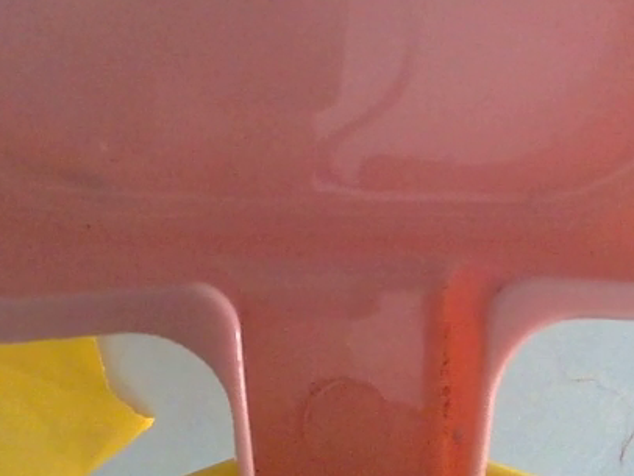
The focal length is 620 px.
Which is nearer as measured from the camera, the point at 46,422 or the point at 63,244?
the point at 63,244

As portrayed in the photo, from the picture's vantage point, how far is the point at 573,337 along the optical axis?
14.5 cm

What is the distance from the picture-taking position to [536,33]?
0.289 ft

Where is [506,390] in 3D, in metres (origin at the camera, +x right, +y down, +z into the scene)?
(0.046, 0.037, 0.147)

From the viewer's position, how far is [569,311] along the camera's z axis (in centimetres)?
5.7

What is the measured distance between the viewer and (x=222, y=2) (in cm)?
8.5

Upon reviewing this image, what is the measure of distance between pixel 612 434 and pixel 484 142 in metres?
0.118

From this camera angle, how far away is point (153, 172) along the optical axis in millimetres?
86

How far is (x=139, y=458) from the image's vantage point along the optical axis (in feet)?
0.424

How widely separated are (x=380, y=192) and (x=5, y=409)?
0.268 feet

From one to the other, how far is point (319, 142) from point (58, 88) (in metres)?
0.036

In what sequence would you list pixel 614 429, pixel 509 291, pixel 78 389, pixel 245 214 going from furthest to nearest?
pixel 614 429 > pixel 78 389 > pixel 245 214 > pixel 509 291

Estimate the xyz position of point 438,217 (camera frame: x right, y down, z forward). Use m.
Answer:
(0.016, -0.003, 0.083)

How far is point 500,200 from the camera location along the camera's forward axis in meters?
0.088

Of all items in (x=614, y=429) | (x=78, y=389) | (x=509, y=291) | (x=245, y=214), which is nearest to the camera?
(x=509, y=291)

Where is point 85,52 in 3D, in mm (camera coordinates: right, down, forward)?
(-32, -25, 86)

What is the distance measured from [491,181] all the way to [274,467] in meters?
0.051

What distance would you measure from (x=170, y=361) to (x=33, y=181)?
0.049 meters

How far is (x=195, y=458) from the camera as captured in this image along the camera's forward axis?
0.133 metres

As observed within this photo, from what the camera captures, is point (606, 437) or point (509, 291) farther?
point (606, 437)

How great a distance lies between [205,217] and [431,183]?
0.032 meters

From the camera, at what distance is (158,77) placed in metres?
0.086

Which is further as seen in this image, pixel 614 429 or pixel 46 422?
pixel 614 429
